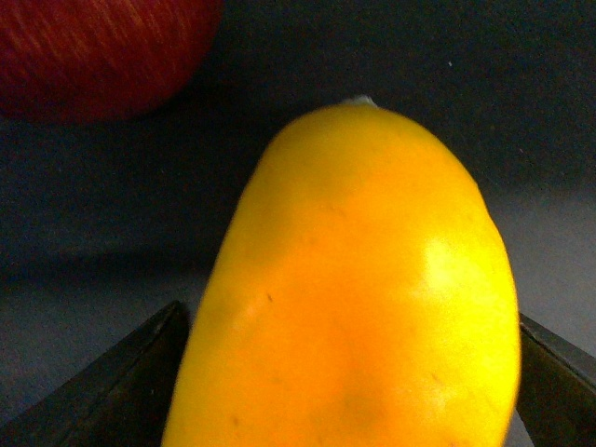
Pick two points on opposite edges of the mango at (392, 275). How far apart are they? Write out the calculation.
Physical span ≈ 5.5 cm
Endpoints: (210, 275), (512, 275)
Span in pixels = 512 - 210 = 302 px
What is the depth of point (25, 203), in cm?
10.6
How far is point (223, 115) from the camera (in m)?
0.115
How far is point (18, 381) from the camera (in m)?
0.098
